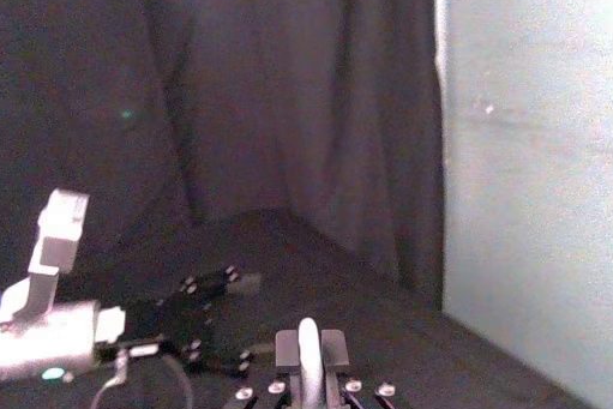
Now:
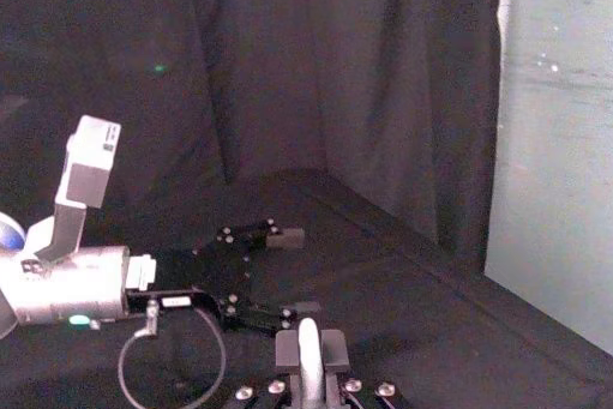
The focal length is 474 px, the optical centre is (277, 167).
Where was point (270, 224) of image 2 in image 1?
[229, 273]
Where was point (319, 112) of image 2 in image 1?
[279, 153]
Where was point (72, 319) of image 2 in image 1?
[45, 374]
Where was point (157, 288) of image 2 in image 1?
[125, 339]
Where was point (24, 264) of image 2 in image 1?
[1, 325]
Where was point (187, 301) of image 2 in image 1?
[154, 350]
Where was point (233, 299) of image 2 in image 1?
[195, 345]
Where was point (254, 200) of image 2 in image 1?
[219, 241]
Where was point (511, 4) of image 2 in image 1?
[449, 51]
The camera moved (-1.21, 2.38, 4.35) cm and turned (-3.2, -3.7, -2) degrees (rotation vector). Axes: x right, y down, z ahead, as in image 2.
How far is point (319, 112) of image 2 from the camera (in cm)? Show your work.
In image 1: (279, 153)
Lens distortion: small
Corrected for the turn = (279, 153) rotated by (3.2, 3.7, 2) degrees = (311, 127)
Parallax in y = 127 - 112 = 15 px
Pixels from centre = 127 - 167 = -40 px
Depth = (focal length * move down - pixels from centre * move ahead) / parallax = (474 * 2.38 - (-40) * 4.35) / 15 = (1128.12 - (-174)) / 15 = 1302.12 / 15 = 86.8 cm
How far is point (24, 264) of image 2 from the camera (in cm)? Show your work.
In image 1: (1, 325)
Lens distortion: small
Corrected for the turn = (1, 325) rotated by (3.2, 3.7, 2) degrees = (40, 283)
Parallax in y = 283 - 264 = 19 px
Pixels from centre = 283 - 167 = 116 px
Depth = (focal length * move down - pixels from centre * move ahead) / parallax = (474 * 2.38 - 116 * 4.35) / 19 = (1128.12 - 504.6) / 19 = 623.52 / 19 = 32.8 cm
